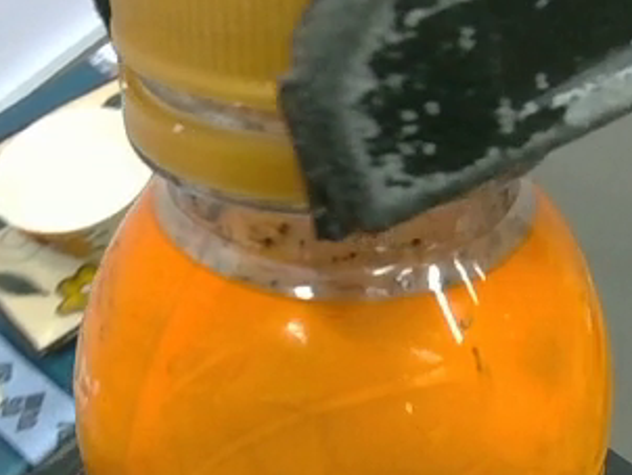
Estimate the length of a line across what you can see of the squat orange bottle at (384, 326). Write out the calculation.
Physical size ~ 5.6 cm
Edges: (84, 326), (603, 326)
Apparent size = 603 - 84 = 519 px
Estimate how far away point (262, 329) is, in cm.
7.3
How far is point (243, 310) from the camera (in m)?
0.073
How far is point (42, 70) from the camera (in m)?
0.756
